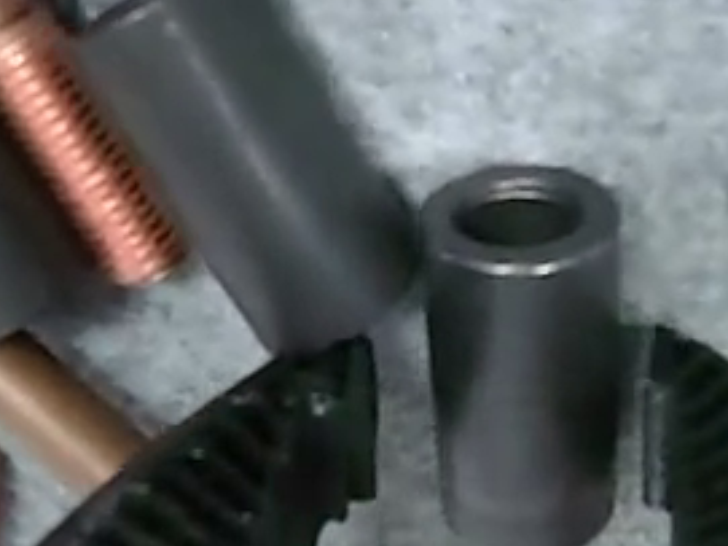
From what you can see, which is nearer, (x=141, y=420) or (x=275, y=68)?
(x=275, y=68)

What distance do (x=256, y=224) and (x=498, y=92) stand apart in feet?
0.09

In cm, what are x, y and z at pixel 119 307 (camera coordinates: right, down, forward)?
(-2.8, 0.4, 14.2)

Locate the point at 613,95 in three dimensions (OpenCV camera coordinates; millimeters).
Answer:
(23, -16, 111)

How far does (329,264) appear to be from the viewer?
12.0 cm

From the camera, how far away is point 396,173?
0.12 meters

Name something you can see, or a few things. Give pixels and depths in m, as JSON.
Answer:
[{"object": "upright sleeve", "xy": [522, 305], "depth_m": 0.110}]

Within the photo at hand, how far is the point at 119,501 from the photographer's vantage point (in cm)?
10.7

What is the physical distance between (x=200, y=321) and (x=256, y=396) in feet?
0.08

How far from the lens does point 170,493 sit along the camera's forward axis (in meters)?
0.11

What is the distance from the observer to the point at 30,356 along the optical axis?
0.475 feet

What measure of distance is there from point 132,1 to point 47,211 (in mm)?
29

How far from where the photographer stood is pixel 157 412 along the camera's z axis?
150 mm

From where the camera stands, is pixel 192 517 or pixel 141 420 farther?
pixel 141 420

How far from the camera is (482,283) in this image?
11.0cm

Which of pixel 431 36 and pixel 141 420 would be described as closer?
pixel 431 36

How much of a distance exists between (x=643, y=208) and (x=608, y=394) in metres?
0.02

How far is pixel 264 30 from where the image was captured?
0.369 ft
